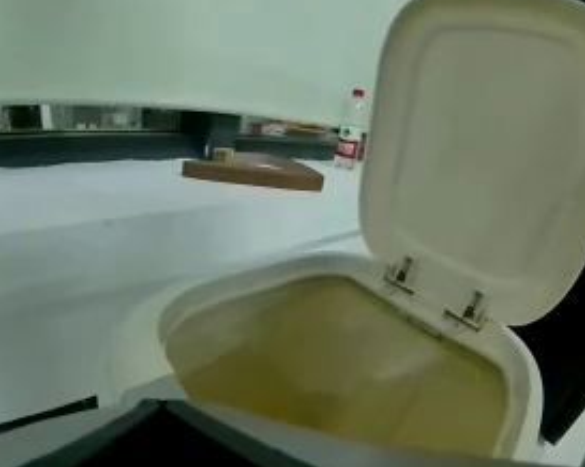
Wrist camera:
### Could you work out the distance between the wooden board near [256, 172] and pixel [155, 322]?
17.2 inches

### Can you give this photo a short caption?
Open bin on a white surface

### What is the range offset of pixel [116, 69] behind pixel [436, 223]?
5.9 inches

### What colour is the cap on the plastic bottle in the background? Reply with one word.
Red

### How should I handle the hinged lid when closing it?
Lower it gently by its edge.

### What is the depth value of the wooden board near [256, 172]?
21.9 inches

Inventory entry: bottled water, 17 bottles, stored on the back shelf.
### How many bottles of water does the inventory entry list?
The entry lists 17 bottles of water.

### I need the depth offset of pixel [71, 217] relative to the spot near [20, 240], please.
2.1 inches

